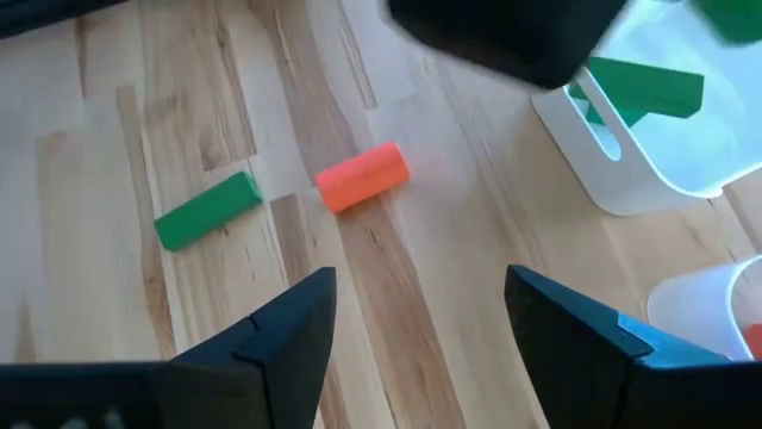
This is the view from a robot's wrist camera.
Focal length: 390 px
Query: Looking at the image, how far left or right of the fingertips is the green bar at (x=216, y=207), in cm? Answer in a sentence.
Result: Relative to the jaws, the side-to-side position of the green bar at (x=216, y=207) is 13.4 centimeters to the left.
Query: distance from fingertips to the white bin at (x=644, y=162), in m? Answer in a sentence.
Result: The separation between the fingertips and the white bin at (x=644, y=162) measures 0.167 meters.
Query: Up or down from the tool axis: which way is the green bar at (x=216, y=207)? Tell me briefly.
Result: Move down.
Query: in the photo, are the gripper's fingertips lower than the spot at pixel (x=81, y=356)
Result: No.
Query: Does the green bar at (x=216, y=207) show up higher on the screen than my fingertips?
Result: Yes.
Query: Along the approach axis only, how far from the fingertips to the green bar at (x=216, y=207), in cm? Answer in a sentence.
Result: Along where the gripper points, the separation between its tips and the green bar at (x=216, y=207) is 16.5 centimeters.
